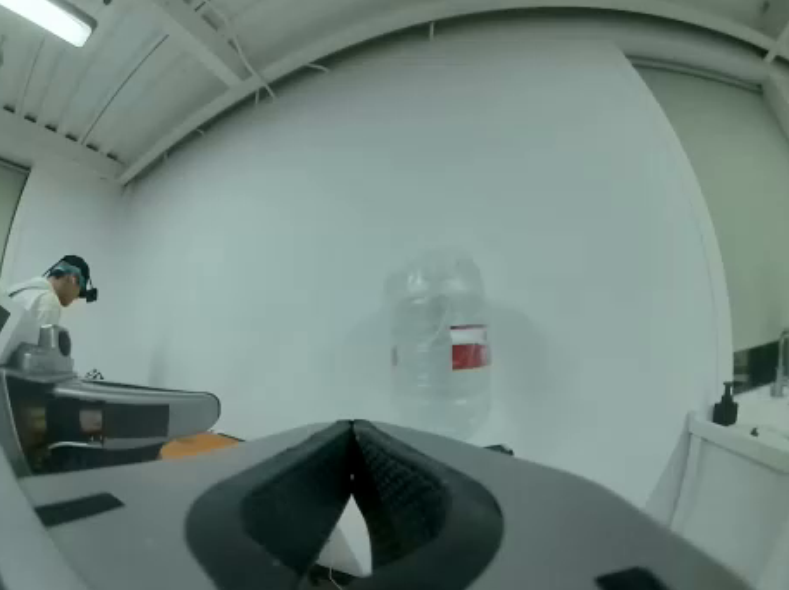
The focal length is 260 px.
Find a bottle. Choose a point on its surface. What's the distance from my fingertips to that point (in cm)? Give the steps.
Where the fingertips would meet: at (344, 415), depth ≈ 10.7 cm
Bottle: at (437, 297), depth ≈ 59.3 cm
Ahead = object depth − fingertip depth = 59.3 − 10.7 = 48.6 cm
Right of the fingertips ≈ 18.4 cm
Down from the fingertips ≈ -4.0 cm
Straight-line distance = √(ahead² + right² + down²) = √(48.6² + 18.4² + (-4.0)²) = 52.1 cm
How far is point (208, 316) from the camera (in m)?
1.222
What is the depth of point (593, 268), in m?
0.675
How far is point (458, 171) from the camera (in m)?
0.893
